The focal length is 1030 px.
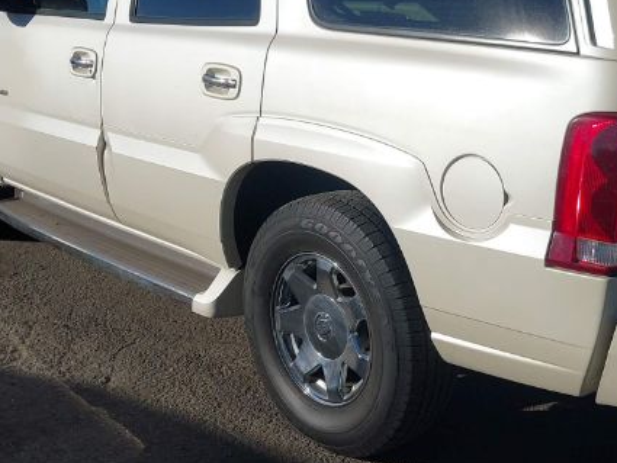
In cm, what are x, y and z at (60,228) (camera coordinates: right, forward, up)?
(-113, 479, 2)

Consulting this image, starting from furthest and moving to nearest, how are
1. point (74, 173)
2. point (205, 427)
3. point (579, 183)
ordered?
1. point (74, 173)
2. point (205, 427)
3. point (579, 183)

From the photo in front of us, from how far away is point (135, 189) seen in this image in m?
4.21

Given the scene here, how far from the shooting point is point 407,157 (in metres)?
3.01

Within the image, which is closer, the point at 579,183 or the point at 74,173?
the point at 579,183

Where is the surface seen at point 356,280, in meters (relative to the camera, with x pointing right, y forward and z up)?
(0.15, 3.25, -0.15)

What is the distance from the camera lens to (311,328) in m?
3.58

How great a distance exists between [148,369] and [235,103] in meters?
1.28

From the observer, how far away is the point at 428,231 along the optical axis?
2.99 meters

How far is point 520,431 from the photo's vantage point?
3737mm

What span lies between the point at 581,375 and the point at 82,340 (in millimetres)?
2459

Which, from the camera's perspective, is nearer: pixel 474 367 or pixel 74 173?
pixel 474 367

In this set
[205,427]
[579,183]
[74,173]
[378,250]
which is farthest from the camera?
[74,173]

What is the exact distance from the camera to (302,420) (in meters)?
3.62

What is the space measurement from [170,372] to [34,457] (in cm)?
78

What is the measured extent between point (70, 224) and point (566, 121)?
2.83 meters

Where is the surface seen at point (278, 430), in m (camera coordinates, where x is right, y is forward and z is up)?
(-0.11, 3.77, -0.71)

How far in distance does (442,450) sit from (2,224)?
10.6ft

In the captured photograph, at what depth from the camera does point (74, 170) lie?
457cm

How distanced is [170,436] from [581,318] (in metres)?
1.65

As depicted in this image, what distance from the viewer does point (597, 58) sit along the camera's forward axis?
2644mm

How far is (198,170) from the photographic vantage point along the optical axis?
3813 millimetres

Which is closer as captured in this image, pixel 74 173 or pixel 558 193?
pixel 558 193
